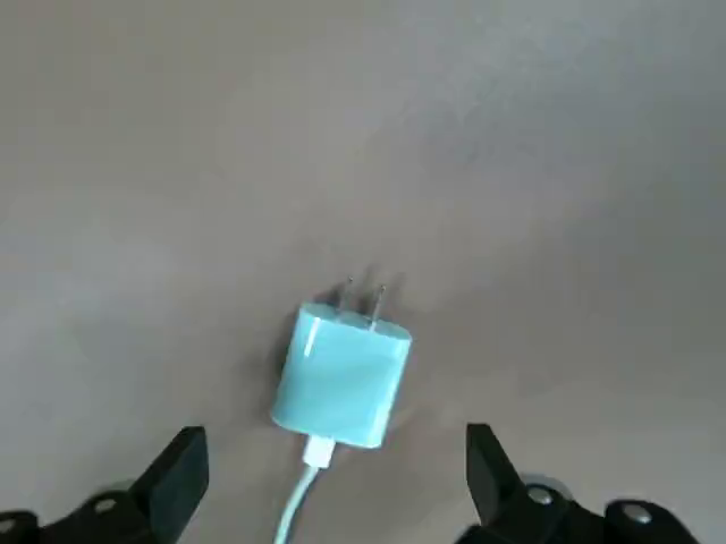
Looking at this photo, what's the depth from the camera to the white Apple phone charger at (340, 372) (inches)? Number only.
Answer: 6.1
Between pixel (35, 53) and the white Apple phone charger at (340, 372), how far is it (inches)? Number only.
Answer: 6.5
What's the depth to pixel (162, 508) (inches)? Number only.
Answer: 4.3
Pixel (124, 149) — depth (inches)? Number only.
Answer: 6.7
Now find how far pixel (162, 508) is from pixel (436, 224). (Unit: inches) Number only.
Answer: 5.2
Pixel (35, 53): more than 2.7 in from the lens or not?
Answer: yes
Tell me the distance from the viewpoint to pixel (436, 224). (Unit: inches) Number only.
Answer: 7.0
